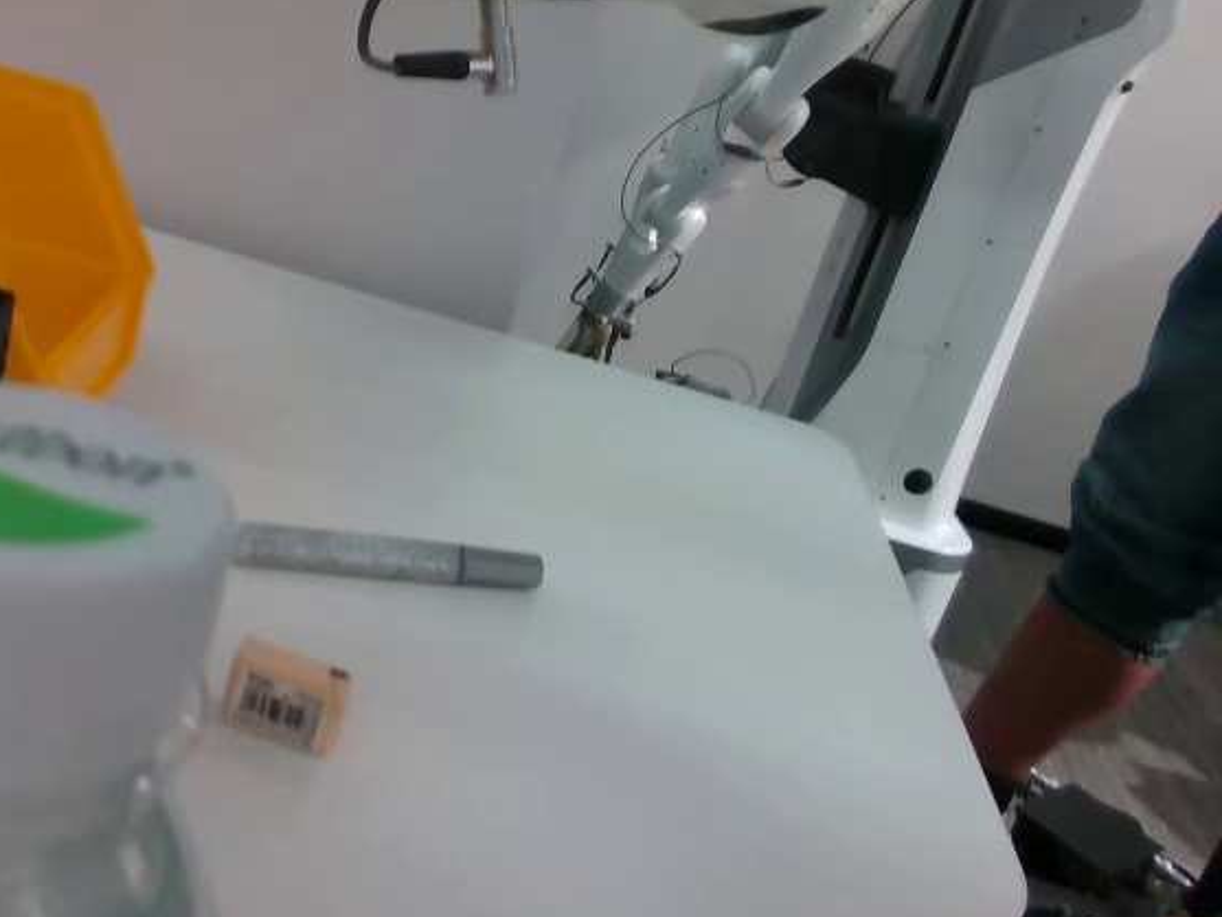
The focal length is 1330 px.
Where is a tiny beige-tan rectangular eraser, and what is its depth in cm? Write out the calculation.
Pixel: (288, 698)
Endpoints: (228, 676), (344, 717)
Span in pixels = sqrt((344 - 228)^2 + (717 - 676)^2) = 123 px
Real span: about 3.4 cm
Depth = focal length * real span / span in pixels = 1330 * 3.4 / 123 = 36.8 cm
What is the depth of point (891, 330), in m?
1.990
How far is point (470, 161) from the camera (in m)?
0.791
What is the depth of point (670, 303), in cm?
271.1
